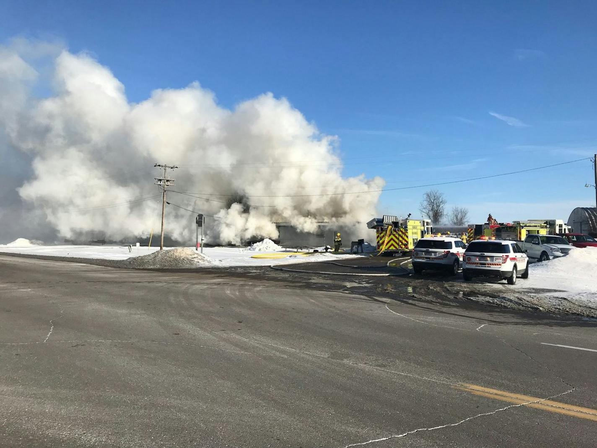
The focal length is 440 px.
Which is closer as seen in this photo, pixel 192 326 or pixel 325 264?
pixel 192 326

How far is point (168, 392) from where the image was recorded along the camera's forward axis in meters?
4.53

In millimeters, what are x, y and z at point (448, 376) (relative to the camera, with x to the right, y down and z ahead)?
(1740, 1770, 5152)

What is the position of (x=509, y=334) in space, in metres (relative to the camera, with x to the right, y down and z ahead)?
(3.60, 1.89, 7.58)

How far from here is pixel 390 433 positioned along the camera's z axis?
365 cm

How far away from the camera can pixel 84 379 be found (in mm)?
4926

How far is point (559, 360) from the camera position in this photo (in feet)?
19.5

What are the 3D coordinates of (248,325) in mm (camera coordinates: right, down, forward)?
(-908, 1834, 8039)

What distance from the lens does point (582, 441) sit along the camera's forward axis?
140 inches

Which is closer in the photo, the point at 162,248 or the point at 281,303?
the point at 281,303

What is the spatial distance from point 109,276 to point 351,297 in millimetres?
10795

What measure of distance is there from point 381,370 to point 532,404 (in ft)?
5.39

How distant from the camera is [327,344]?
668 centimetres

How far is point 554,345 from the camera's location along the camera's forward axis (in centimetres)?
682

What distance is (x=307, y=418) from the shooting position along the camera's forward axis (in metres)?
3.93

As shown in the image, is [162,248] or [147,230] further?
[147,230]

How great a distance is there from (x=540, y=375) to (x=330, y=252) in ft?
106

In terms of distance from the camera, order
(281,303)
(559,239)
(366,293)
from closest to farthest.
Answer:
1. (281,303)
2. (366,293)
3. (559,239)

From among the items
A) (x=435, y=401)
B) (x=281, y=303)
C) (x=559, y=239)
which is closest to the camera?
(x=435, y=401)

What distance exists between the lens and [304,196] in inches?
2165

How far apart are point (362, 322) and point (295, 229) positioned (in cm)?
4725

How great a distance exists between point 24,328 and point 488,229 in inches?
1244

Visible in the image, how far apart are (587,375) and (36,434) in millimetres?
5826
